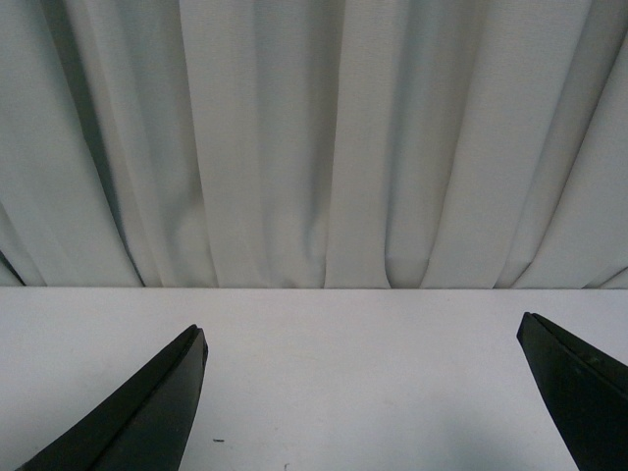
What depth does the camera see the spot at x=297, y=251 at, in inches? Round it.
The spot at x=297, y=251 sits about 19 in away.
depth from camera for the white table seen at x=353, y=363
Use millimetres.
Close to 422 mm.
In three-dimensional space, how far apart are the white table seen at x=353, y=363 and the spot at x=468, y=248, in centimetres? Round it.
Close to 19 cm.
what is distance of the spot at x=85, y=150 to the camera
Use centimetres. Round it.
The depth is 41 cm.
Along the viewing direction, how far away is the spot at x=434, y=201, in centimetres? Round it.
Maybe 44 cm.
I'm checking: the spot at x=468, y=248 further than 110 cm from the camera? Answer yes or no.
No
